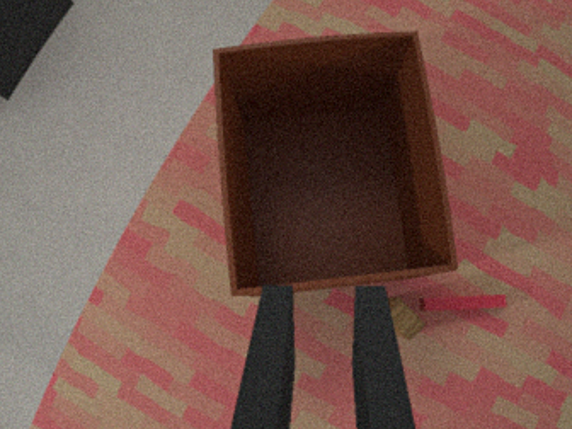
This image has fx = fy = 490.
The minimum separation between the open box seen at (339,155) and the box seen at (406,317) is 1.5 cm.
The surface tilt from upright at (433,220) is 0°.
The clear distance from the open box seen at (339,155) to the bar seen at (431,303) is 2.1 cm.
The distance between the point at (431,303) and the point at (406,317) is 5.2 cm.
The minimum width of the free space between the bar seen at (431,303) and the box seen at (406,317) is 1.3 cm.
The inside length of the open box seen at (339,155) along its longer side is 17.0 cm.
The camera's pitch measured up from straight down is 10°.
